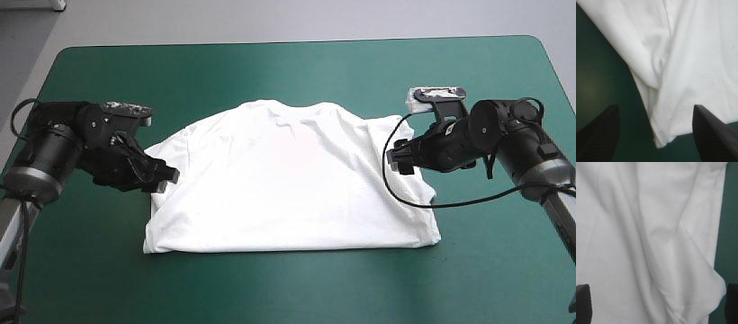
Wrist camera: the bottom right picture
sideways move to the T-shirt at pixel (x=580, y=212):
left: 8.9 centimetres
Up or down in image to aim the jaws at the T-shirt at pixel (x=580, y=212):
up
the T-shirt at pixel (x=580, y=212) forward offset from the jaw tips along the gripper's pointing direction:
14.9 centimetres
